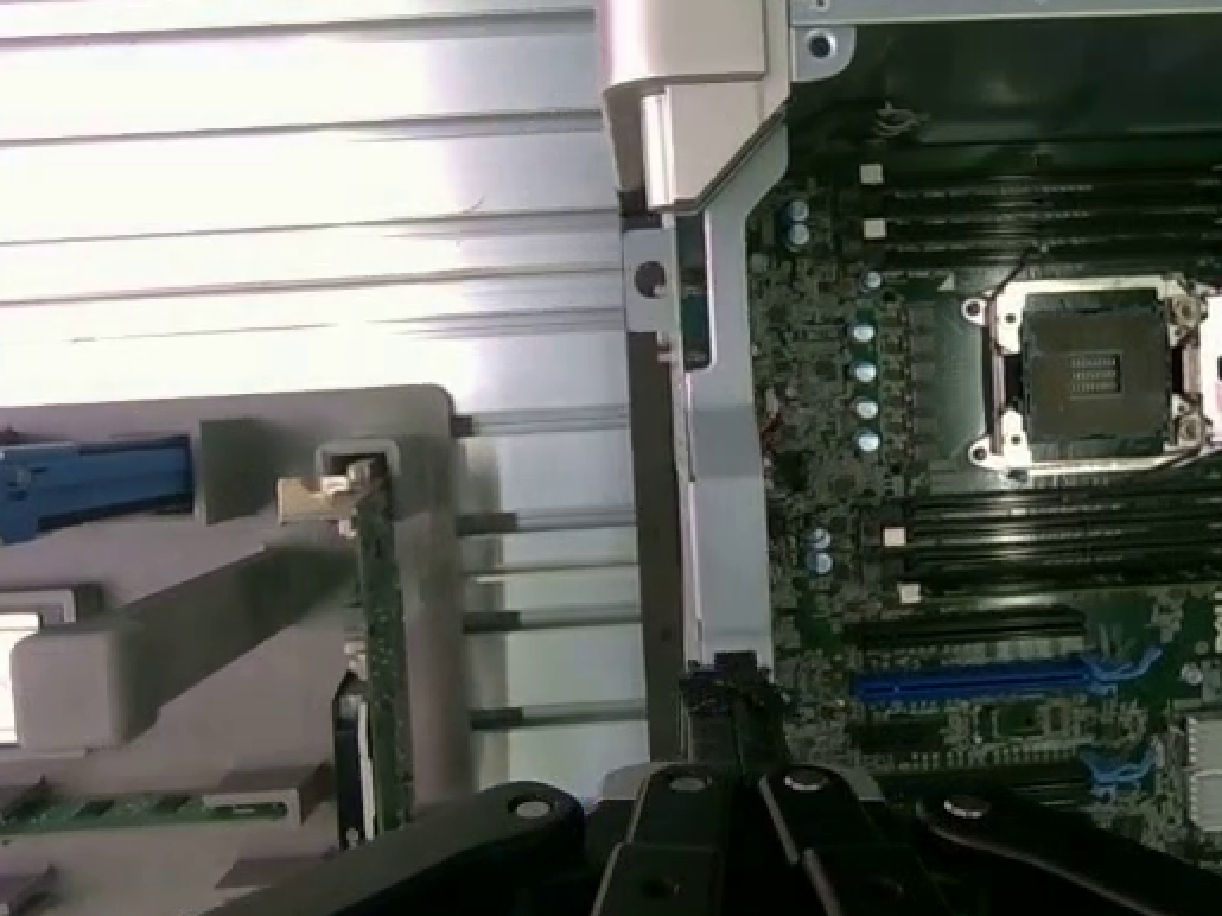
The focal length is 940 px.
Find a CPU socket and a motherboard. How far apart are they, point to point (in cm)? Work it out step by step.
CPU socket: pixel (1092, 354), depth ≈ 36.0 cm
Motherboard: pixel (1102, 418), depth ≈ 36.1 cm
Difference across the image ≈ 2.5 cm
Depth difference = 36.1 - 36.0 = 0.1 cm
Straight-line distance = √(difference across the image² + depth difference²) = √(2.5² + 0.1²) = 2.5 cm
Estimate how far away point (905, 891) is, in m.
0.083
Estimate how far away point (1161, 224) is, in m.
0.359
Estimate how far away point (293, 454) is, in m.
0.369
